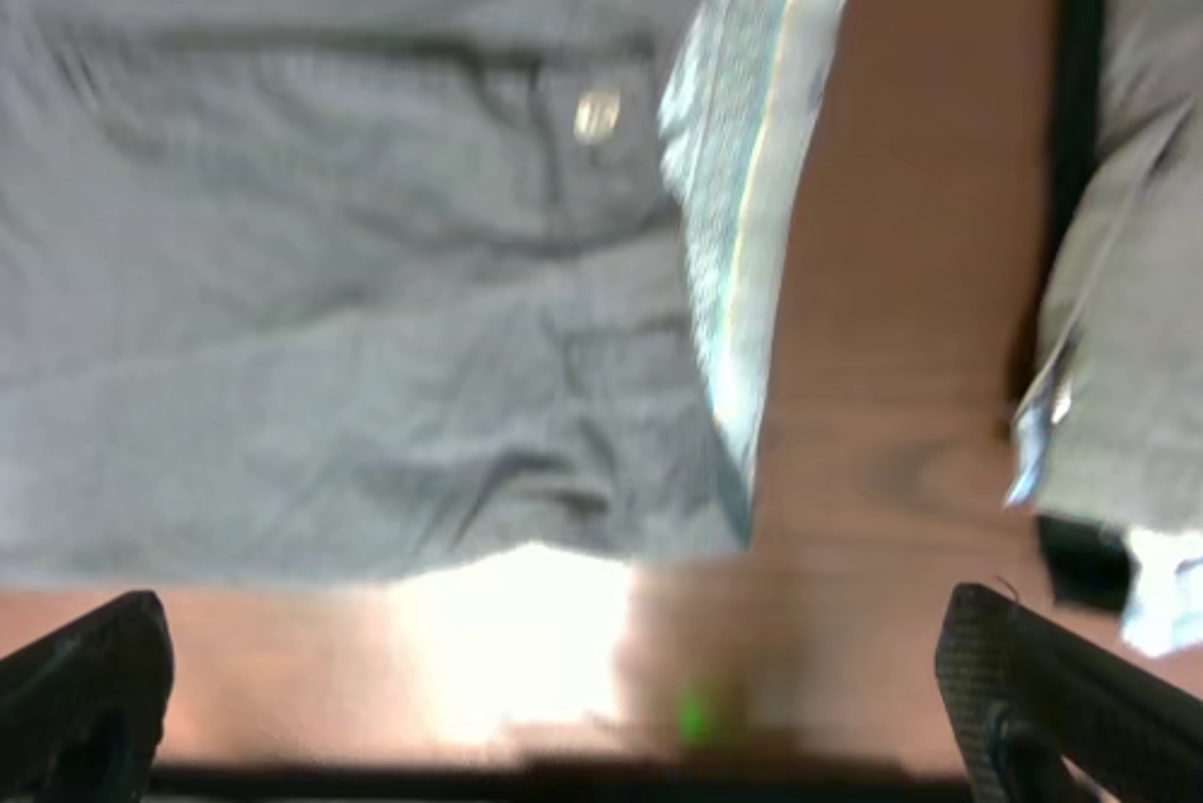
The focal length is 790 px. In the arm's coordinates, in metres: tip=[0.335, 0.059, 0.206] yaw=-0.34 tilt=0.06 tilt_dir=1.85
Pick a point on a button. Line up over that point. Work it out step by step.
Button: at (599, 102)
Spot straight below the gripper: (571, 243)
Error right in the image ≈ 0.009 m
Error up in the image ≈ 0.052 m
Image right, in the arm's axes = (cos(yaw), sin(yaw)) = (cos(-0.34), sin(-0.34)) = (0.943, -0.333)
Image up, in the arm's axes = (-sin(yaw), cos(yaw)) = (0.333, 0.943)
Move = error right × image right + error up × image up = 0.009 × (0.943, -0.333) + 0.052 × (0.333, 0.943) = (0.026, 0.046) m
Target = tip + move = (0.335, 0.059) + (0.026, 0.046) = (0.361, 0.105) m
Length of the move = √(0.026² + 0.046²) = 0.053 m
Lined up to begin with (within 0.02 m)? 0.053 ≥ 0.02, so no
